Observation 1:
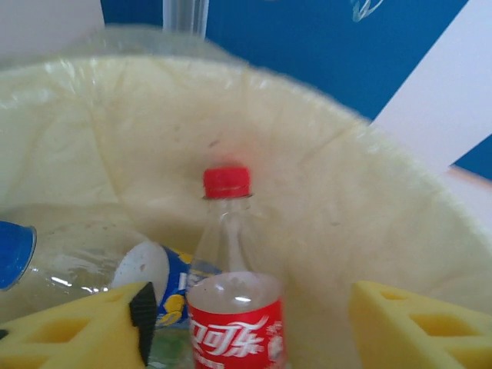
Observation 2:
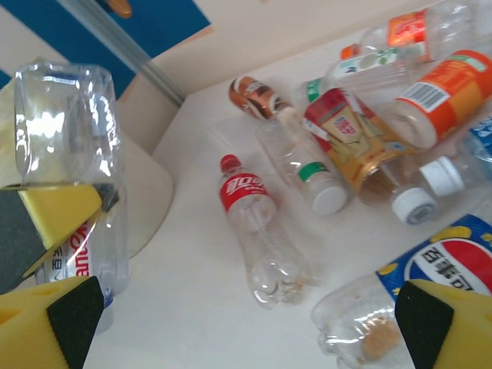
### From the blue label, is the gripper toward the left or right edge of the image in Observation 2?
left

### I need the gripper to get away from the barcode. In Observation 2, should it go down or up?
down

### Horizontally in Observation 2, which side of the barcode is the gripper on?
left

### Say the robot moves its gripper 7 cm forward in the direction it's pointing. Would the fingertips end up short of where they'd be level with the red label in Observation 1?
no

